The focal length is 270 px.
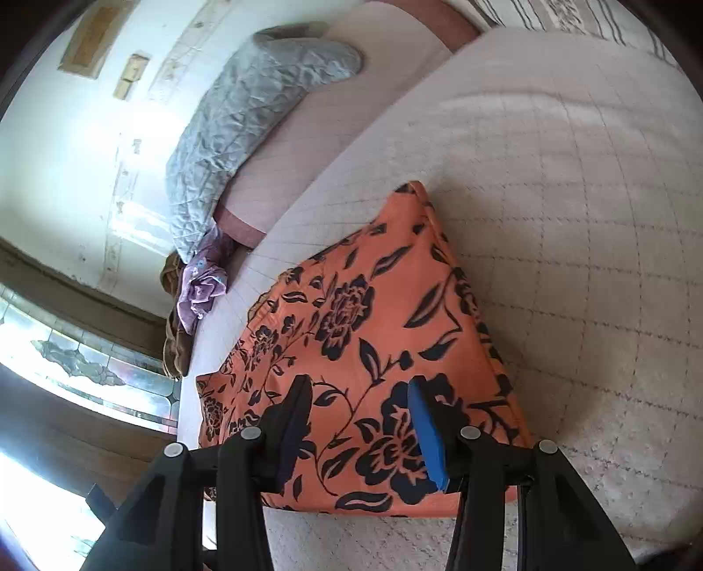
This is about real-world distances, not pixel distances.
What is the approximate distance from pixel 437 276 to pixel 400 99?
1.444 ft

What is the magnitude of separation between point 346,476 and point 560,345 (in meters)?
0.14

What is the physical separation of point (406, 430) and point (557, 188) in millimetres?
186

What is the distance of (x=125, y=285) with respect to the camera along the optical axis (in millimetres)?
1045

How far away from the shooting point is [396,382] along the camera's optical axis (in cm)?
14.8

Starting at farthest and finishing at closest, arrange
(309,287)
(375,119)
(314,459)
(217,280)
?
(217,280) → (375,119) → (309,287) → (314,459)

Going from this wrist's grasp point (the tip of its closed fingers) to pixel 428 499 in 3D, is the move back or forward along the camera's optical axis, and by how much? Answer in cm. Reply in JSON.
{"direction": "back", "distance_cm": 3.0}

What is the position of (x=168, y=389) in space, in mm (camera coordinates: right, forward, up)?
(-913, 1041, -390)

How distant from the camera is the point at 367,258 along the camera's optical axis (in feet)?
0.71

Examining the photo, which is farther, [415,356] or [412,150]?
[412,150]

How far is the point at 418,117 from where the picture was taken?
1.002 ft

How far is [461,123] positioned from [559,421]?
11.54 inches

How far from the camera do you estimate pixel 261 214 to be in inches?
23.56

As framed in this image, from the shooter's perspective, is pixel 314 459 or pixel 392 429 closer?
pixel 392 429

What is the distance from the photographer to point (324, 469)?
150mm

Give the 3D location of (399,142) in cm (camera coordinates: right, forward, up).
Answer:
(5.8, 31.3, 22.5)

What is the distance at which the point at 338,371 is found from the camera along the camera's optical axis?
0.624 feet

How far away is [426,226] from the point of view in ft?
0.59

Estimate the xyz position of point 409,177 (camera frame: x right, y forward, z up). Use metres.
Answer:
(0.058, 0.268, 0.145)

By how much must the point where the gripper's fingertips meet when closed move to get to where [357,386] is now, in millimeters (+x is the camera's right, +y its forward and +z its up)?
(0, 41, -13)

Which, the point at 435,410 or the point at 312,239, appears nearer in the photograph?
the point at 435,410

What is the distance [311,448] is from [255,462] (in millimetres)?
115

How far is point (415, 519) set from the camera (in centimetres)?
12.4

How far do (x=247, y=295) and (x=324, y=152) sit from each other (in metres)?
0.34

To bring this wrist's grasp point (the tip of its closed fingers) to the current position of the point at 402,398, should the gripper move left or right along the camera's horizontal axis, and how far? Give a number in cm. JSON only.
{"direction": "right", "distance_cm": 2.4}

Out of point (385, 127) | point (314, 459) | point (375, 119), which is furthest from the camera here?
point (375, 119)

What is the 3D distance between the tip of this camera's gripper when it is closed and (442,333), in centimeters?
5.0
